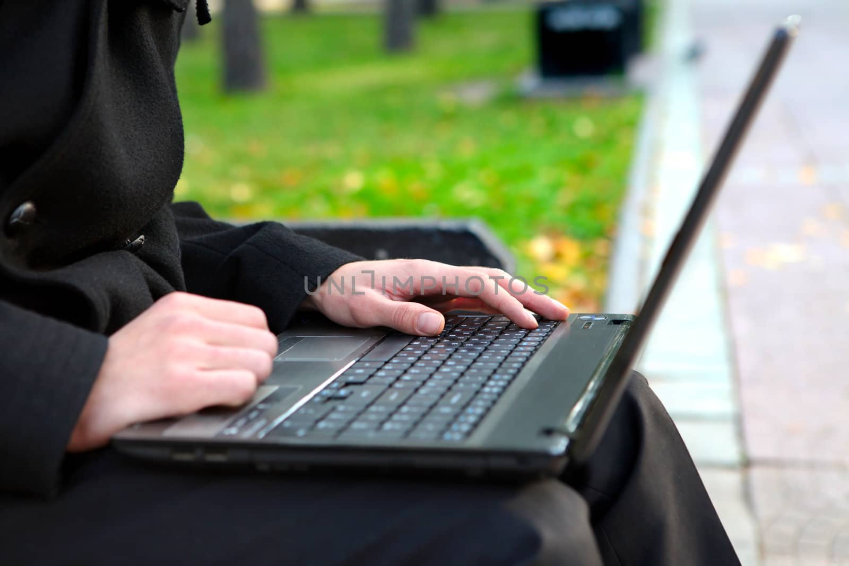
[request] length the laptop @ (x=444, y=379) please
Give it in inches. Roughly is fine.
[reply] 18
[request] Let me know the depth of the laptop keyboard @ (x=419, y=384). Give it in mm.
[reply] 900
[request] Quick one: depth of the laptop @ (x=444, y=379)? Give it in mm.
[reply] 908
